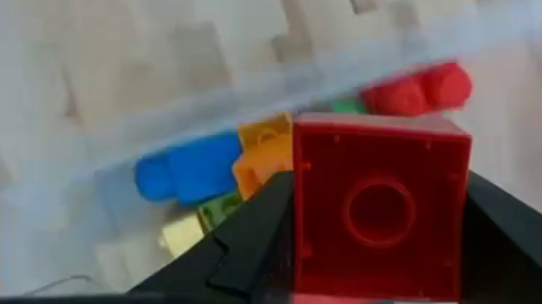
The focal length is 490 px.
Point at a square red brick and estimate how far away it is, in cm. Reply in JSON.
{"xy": [379, 163], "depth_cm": 8.3}
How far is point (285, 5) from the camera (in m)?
0.307
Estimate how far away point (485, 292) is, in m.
0.079
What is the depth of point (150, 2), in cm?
28.7
